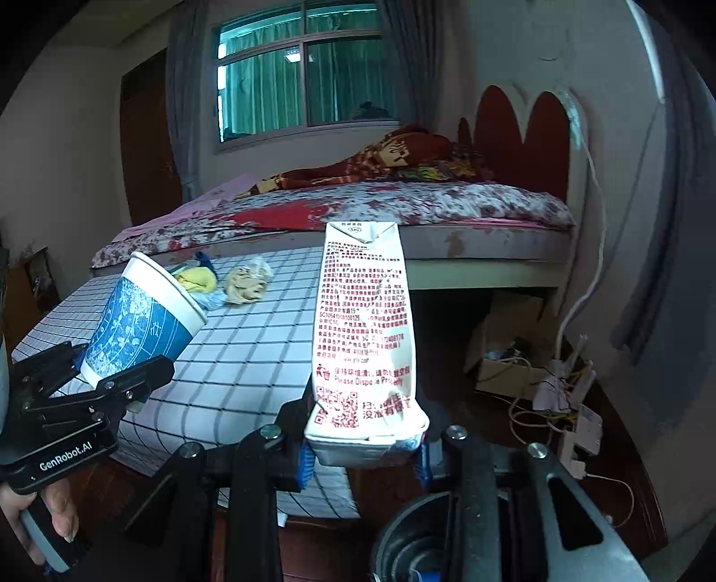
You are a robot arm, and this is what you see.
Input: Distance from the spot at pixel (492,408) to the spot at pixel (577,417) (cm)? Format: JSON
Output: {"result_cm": 27.0}
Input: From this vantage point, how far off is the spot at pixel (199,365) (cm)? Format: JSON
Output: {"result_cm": 30.5}
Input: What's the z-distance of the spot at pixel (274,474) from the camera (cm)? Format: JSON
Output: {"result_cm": 6.3}
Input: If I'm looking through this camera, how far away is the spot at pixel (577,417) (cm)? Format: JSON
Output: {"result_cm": 54.9}
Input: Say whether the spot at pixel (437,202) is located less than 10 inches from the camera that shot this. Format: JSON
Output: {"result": false}
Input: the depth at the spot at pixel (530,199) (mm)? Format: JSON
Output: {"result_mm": 668}
